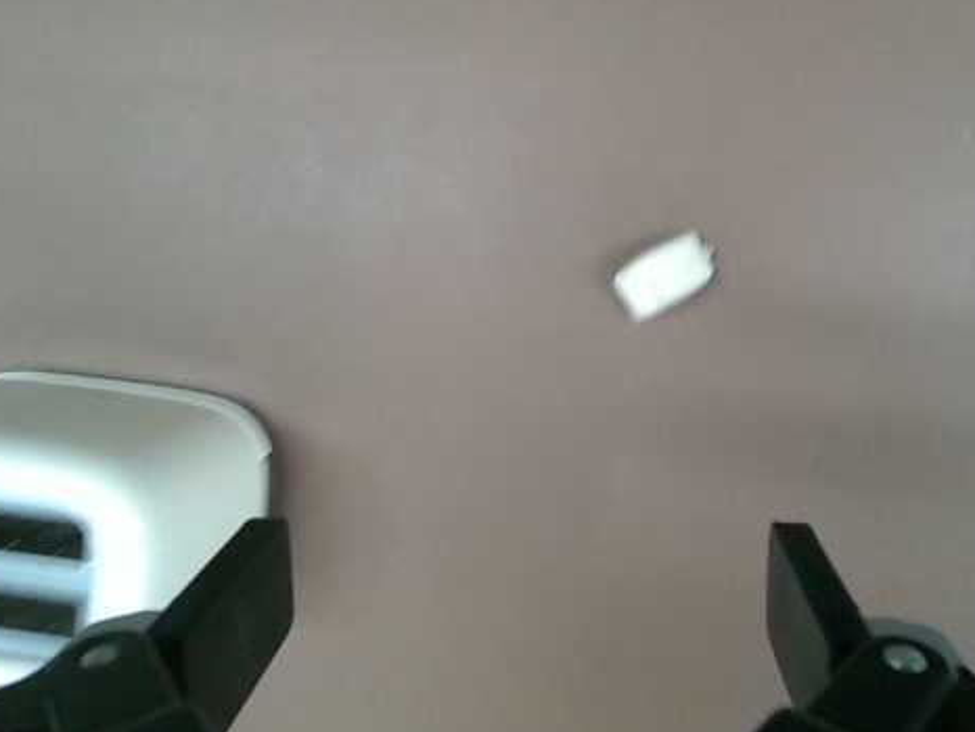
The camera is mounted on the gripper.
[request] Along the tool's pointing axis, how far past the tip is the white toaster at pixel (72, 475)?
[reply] about 24.7 centimeters
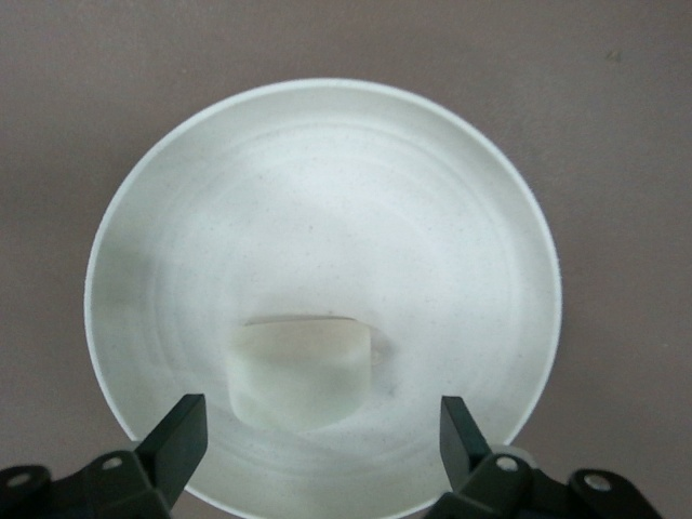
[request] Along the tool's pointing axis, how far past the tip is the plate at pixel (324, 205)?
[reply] about 2.7 centimeters
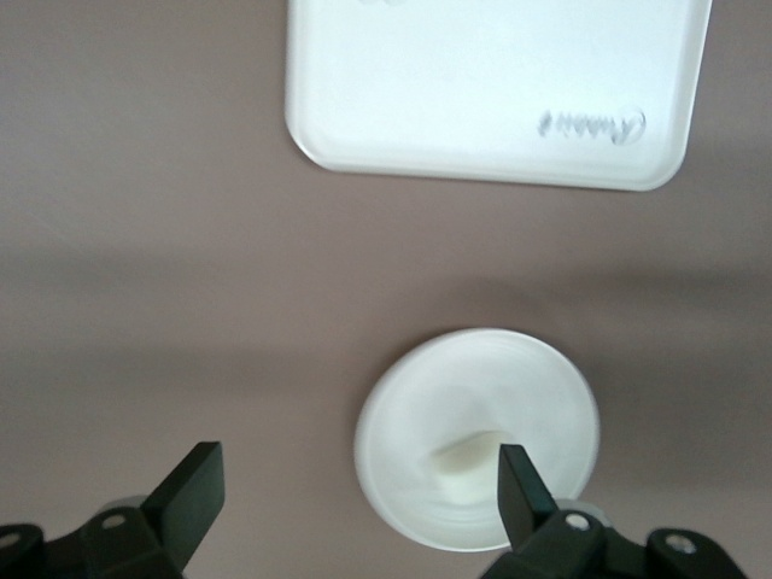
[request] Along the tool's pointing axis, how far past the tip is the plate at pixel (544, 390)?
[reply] about 22.9 centimeters
